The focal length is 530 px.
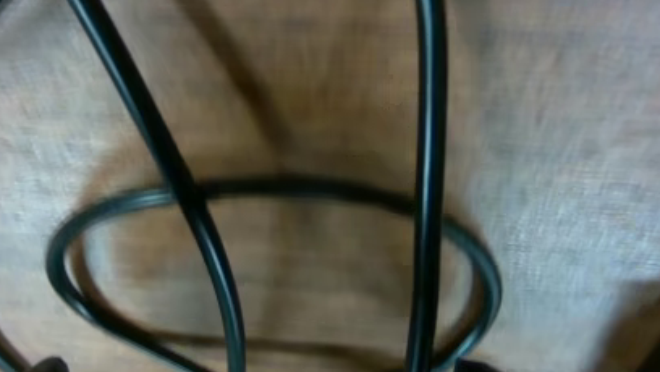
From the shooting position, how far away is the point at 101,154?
3.33 inches

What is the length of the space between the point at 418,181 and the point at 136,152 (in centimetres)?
4.6

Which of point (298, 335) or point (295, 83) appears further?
point (298, 335)

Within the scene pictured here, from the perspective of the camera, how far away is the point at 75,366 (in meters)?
0.12

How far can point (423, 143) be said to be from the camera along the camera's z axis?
0.248ft

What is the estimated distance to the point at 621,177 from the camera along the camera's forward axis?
8.9 centimetres

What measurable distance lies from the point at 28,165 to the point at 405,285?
72 mm

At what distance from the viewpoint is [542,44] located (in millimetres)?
77

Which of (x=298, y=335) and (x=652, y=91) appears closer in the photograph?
(x=652, y=91)

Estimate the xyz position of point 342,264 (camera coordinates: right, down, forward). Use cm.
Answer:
(0.2, 1.5, 9.9)

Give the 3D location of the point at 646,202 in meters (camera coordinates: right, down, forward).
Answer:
(0.051, 0.003, 0.092)

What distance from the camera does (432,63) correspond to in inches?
2.76

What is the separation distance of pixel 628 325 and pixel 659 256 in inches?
0.70

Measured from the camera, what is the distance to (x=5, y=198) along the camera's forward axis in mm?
89

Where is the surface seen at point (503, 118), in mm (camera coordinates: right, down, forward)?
(26, -10, 83)

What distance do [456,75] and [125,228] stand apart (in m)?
0.06

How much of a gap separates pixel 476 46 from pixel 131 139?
5.5 centimetres

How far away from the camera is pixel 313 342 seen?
4.36 inches

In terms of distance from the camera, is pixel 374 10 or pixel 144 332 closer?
pixel 374 10

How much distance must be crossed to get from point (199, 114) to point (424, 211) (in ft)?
0.12

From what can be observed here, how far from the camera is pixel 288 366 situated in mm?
115
